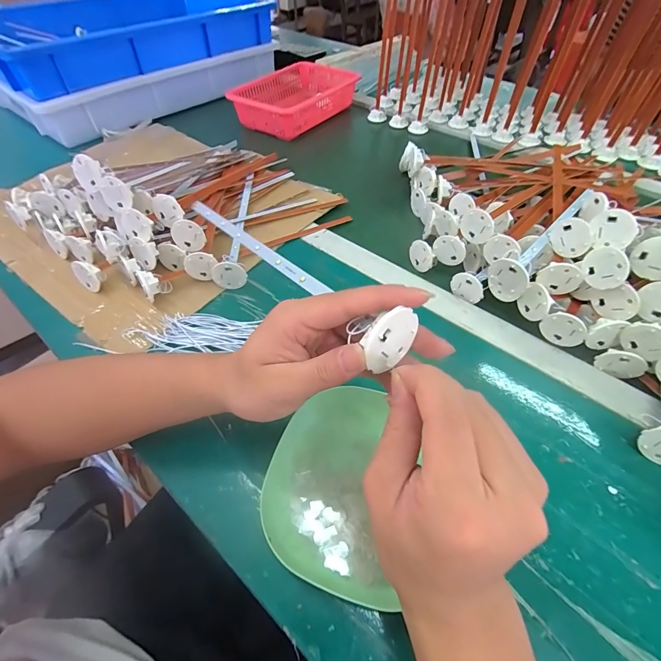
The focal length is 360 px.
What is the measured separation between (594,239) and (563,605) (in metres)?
0.309

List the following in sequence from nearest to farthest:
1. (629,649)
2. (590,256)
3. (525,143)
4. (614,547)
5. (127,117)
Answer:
(629,649) < (614,547) < (590,256) < (525,143) < (127,117)

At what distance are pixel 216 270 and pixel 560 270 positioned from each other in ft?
1.178

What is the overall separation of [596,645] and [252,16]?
109.6cm

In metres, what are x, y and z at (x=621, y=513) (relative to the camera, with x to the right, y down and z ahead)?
(0.220, 0.138, 0.271)

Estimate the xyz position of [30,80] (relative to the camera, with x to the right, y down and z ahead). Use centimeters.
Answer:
(-52.6, -43.8, 62.8)

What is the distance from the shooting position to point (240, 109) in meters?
0.710

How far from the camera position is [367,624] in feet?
0.766

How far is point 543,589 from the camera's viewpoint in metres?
0.243

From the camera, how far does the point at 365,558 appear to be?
249mm

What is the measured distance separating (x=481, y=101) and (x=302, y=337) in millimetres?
841

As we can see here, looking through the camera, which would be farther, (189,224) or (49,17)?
(49,17)

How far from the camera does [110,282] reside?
0.442 m

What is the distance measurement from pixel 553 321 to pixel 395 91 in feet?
2.240

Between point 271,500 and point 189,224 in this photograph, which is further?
point 189,224

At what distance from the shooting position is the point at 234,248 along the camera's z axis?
0.444 meters

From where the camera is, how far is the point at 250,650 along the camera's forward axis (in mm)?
392

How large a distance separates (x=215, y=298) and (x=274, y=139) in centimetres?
44.0

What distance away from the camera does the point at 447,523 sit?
0.436ft

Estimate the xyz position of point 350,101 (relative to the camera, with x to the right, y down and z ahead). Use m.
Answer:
(0.044, -0.499, 0.779)

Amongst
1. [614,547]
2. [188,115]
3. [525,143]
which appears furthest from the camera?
[188,115]

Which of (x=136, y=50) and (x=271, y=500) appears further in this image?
(x=136, y=50)

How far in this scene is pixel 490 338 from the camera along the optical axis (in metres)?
0.374
